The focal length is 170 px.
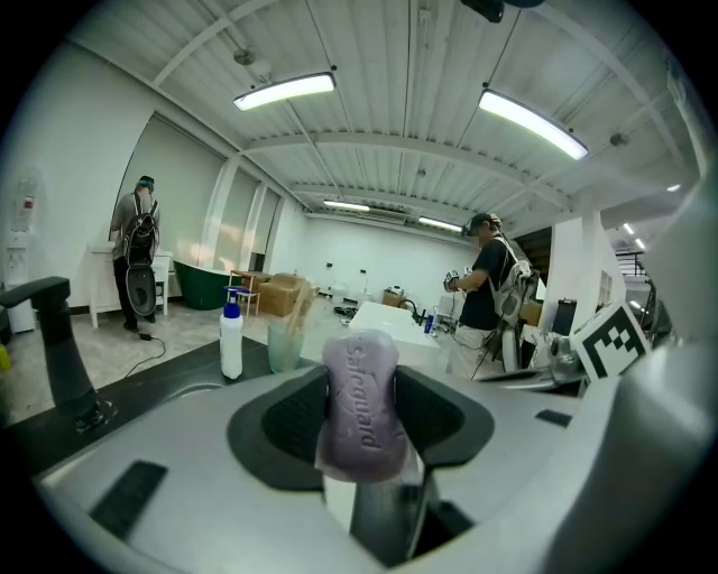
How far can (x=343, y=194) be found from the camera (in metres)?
3.366

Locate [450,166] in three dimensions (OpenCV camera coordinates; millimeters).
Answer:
(1296, -1720, 1982)

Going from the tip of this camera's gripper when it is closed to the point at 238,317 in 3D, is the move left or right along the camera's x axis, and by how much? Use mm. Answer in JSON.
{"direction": "left", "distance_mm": 221}

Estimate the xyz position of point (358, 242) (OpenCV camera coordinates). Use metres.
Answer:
(-0.062, -1.137, 4.445)

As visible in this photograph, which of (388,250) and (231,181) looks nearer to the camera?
(231,181)

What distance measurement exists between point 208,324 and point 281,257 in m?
2.799

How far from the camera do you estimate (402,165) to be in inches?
89.30

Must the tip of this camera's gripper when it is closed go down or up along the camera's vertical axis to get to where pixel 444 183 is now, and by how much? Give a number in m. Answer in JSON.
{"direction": "up", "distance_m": 1.777}

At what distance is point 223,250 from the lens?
2.509 metres

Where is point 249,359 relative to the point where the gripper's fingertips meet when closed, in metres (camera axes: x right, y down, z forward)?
(-0.248, 0.108, 0.200)

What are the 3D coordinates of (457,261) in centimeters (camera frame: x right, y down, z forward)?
(256.7, -62.1, 413.1)

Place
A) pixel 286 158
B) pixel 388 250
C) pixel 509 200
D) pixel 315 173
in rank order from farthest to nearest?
pixel 388 250 → pixel 315 173 → pixel 286 158 → pixel 509 200

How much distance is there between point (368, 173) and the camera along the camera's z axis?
2694 mm

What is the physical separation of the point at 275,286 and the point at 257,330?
83.3 cm

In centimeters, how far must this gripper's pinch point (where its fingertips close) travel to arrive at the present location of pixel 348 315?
333.1

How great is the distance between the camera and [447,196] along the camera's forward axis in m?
2.826

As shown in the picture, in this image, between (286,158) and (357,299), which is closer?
(286,158)

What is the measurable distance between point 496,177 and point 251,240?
4.357m

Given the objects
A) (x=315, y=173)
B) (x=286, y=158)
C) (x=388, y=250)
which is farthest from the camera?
(x=388, y=250)

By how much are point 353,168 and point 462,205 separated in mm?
2266

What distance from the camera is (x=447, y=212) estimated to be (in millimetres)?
3096

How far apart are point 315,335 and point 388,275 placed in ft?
8.932

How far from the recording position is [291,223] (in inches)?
162.66

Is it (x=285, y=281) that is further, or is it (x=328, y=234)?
(x=328, y=234)

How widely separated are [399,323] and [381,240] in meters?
3.116

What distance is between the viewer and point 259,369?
292 millimetres

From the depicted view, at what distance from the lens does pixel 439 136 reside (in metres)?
1.494
